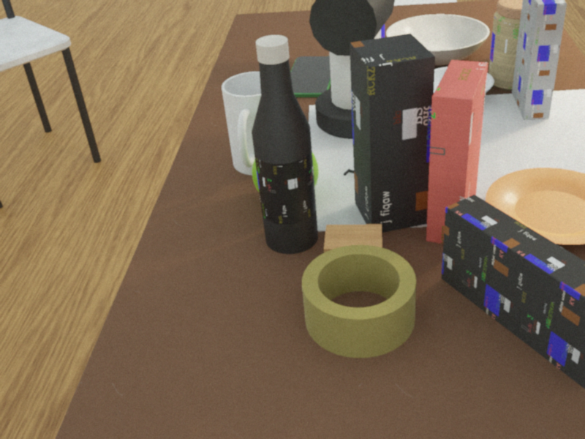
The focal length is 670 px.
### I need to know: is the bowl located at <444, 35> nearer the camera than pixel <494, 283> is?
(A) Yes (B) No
B

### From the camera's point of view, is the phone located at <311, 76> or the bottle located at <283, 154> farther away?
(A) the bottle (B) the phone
B

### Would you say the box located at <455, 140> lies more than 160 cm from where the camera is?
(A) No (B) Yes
A

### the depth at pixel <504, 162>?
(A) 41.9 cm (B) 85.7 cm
B

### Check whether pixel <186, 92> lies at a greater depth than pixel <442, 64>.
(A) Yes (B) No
A

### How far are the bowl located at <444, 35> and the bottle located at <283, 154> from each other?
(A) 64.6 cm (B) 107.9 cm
A

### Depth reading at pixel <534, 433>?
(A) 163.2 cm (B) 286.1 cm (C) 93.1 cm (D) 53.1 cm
D

